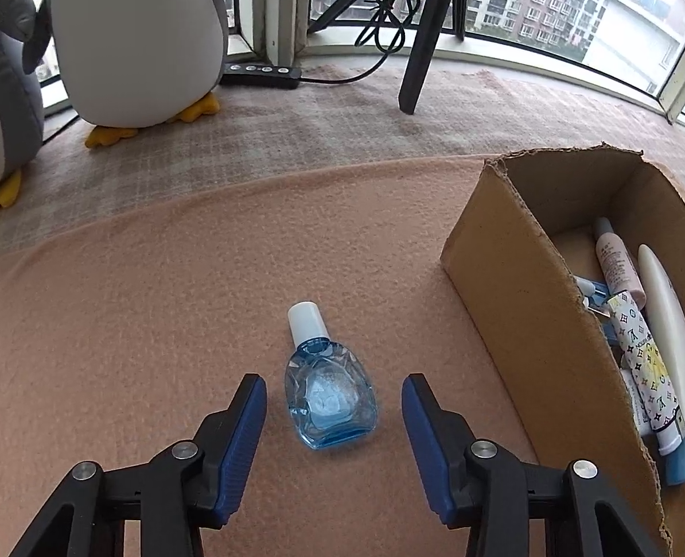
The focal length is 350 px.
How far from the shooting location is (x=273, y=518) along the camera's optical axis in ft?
0.334

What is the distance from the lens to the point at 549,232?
0.180 metres

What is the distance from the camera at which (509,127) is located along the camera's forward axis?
262 millimetres

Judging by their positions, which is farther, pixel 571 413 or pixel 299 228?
pixel 299 228

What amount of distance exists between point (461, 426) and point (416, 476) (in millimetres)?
47

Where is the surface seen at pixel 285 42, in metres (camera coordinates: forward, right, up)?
(0.247, -0.046, 0.198)

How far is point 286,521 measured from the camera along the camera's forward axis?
0.335 ft

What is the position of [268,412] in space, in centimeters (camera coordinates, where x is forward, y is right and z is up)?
(12.3, -2.8, -5.0)

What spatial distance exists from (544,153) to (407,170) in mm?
90

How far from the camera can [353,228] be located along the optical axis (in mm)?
174

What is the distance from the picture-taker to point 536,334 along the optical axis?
0.359 feet

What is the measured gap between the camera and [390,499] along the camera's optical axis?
4.32 inches

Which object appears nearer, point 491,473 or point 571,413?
point 491,473

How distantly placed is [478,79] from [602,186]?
21.0cm

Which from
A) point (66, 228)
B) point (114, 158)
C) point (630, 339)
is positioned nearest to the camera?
point (630, 339)

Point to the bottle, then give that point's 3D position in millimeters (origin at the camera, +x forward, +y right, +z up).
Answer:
(327, 397), at (114, -5, -40)

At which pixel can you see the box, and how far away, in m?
[508, 300], 0.122 m

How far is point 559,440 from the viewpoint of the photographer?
10.3cm

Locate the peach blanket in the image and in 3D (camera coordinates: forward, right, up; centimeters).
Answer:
[112, 340], at (12.8, -10.0, -2.6)

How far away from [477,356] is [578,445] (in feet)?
0.200
